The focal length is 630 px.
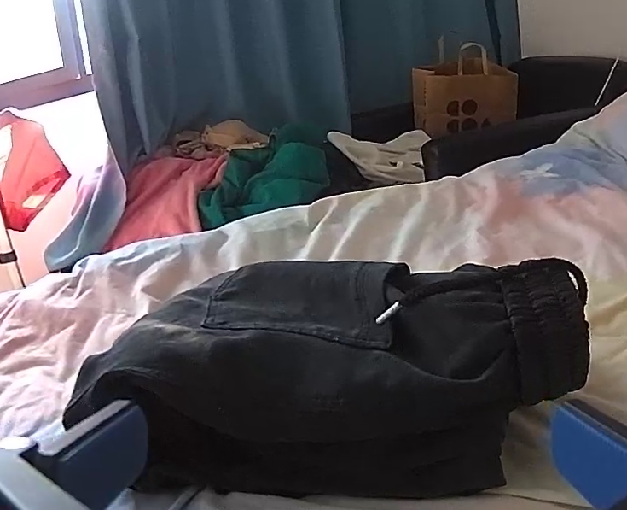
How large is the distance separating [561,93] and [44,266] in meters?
1.530

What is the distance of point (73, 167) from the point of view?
61.68 inches

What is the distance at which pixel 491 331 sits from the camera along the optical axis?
0.373 m

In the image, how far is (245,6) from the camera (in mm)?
1781

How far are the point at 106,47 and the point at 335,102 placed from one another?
27.68 inches

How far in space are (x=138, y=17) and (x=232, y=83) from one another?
1.142 feet

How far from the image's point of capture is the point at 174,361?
0.407 meters

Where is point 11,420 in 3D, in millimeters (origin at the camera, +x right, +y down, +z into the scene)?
(-286, 154, 538)

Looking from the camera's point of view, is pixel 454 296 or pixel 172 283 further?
pixel 172 283

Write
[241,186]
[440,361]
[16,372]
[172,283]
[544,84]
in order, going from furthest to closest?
1. [544,84]
2. [241,186]
3. [172,283]
4. [16,372]
5. [440,361]

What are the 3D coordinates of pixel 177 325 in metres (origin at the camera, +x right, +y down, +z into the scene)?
(-0.102, 0.052, 0.464)

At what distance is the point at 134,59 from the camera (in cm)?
158.7

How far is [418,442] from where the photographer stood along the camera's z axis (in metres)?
0.385

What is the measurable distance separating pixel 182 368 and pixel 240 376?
39 mm

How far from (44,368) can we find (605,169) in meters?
0.840

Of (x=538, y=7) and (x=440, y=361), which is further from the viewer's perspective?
(x=538, y=7)

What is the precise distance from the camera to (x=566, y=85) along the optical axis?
67.60 inches

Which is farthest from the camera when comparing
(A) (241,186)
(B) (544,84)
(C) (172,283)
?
(B) (544,84)

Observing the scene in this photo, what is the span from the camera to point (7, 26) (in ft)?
5.840

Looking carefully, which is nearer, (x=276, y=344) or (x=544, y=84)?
(x=276, y=344)

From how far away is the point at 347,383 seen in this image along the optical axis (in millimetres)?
389

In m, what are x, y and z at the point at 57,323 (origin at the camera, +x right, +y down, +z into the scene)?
(-0.301, 0.079, 0.703)

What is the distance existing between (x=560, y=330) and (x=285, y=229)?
54.7 centimetres
